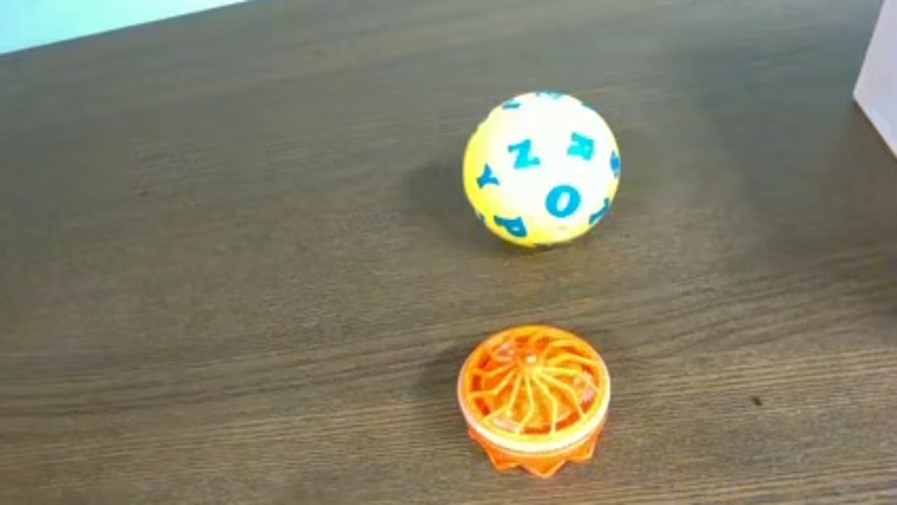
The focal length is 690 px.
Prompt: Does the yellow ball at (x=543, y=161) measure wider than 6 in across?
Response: No.

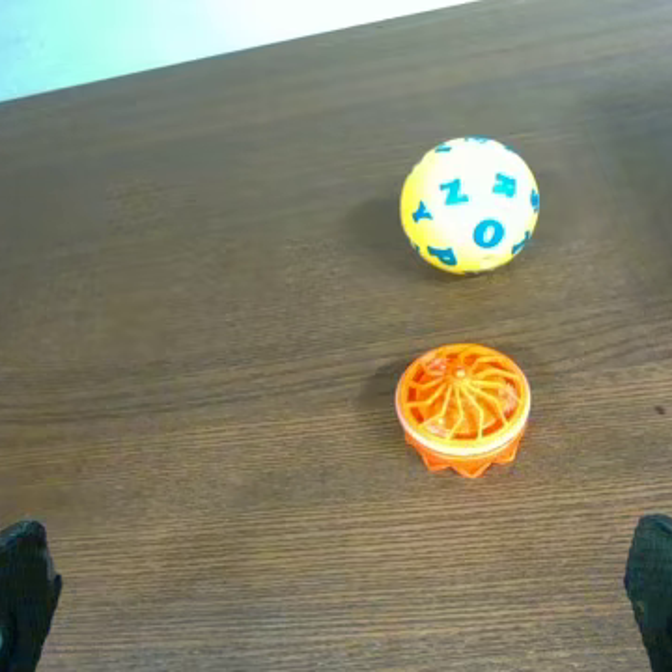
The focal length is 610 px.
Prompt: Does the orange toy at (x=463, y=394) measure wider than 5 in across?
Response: No.

